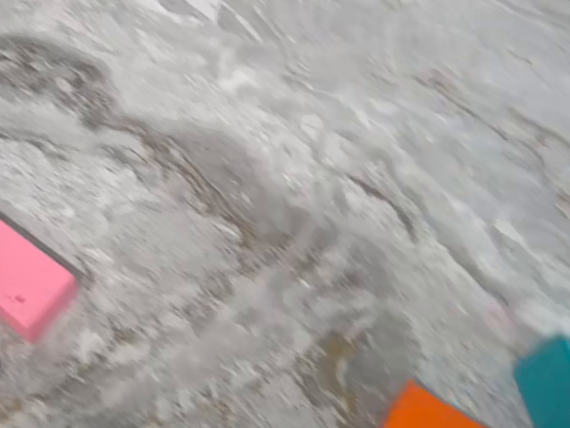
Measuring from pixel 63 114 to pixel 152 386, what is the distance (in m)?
0.15

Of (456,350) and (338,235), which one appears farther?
(338,235)

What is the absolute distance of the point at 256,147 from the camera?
298 millimetres

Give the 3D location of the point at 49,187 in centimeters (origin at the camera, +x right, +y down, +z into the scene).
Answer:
(-10.9, -1.3, 25.7)

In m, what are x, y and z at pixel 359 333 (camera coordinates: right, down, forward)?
(0.025, 0.044, 0.250)

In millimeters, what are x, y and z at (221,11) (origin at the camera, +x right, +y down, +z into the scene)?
(-39, -114, 357)

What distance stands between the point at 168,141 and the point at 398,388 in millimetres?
143

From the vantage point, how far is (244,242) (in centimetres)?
26.4

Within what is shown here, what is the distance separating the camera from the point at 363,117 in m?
0.32

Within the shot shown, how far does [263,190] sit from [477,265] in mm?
90

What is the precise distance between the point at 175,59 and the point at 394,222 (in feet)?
0.46

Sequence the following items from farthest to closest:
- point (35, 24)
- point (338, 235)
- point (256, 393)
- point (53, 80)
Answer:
point (35, 24) → point (53, 80) → point (338, 235) → point (256, 393)

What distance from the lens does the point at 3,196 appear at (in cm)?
24.7

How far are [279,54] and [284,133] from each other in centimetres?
5.7

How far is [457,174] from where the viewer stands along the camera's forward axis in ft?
1.02

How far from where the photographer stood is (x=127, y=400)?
8.25 inches

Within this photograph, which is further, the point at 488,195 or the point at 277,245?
the point at 488,195

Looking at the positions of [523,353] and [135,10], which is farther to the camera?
[135,10]

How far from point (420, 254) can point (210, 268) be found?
0.290ft

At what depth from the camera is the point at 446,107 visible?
33.9 centimetres

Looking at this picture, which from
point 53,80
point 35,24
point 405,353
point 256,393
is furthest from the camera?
point 35,24

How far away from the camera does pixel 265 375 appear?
0.23m

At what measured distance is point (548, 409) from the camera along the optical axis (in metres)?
0.24
